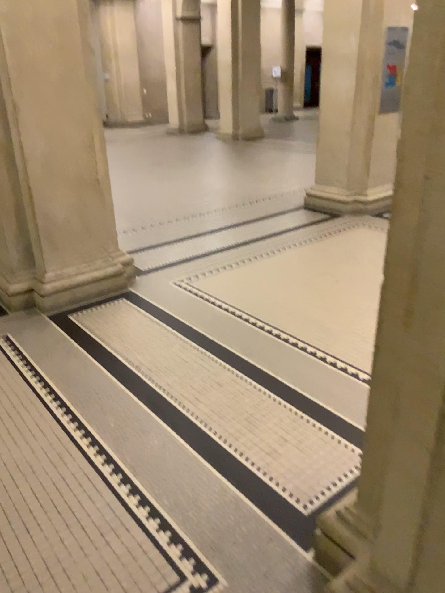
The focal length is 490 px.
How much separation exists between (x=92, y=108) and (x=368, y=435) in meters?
3.19

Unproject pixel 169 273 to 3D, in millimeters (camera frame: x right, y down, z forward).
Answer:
(-475, -152, 4445)

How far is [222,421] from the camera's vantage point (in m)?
2.54

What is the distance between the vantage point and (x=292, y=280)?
13.8 ft

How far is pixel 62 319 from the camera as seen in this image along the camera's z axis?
3672 mm

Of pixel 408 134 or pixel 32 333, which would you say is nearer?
pixel 408 134

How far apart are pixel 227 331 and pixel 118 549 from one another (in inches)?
69.7

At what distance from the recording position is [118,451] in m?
2.35

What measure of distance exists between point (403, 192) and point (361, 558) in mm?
1130

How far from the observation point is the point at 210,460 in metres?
2.28

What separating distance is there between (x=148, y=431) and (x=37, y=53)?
259 cm

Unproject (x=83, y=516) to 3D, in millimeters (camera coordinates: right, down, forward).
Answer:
(-567, 930, 2008)

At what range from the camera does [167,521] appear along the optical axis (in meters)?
1.96

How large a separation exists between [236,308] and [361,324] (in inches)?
36.6

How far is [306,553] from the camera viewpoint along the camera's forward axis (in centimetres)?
183

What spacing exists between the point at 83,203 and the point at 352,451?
8.81ft

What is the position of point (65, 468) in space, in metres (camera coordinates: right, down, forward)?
(-0.72, 0.82, 2.26)

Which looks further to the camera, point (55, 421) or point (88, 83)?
point (88, 83)

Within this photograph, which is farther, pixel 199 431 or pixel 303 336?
pixel 303 336

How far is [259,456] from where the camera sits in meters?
2.29

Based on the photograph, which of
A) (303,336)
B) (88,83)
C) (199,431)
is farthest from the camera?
(88,83)

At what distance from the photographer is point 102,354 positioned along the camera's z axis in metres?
3.17

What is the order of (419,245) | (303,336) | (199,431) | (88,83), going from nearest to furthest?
(419,245), (199,431), (303,336), (88,83)
